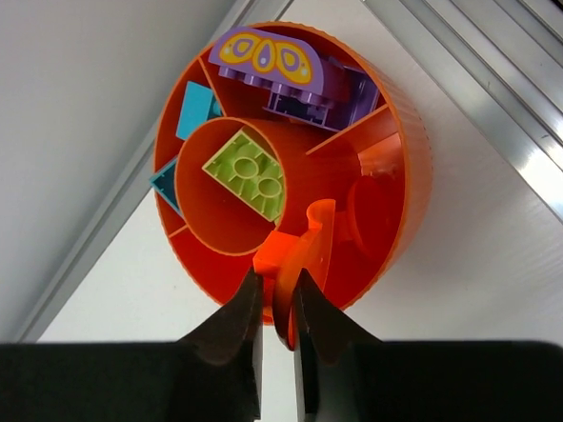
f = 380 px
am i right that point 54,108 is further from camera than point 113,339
Nope
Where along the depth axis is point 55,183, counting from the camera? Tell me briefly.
Point 55,183 sits about 37 cm away.
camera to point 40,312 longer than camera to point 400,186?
Yep
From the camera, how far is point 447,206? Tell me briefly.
Maybe 23 cm.
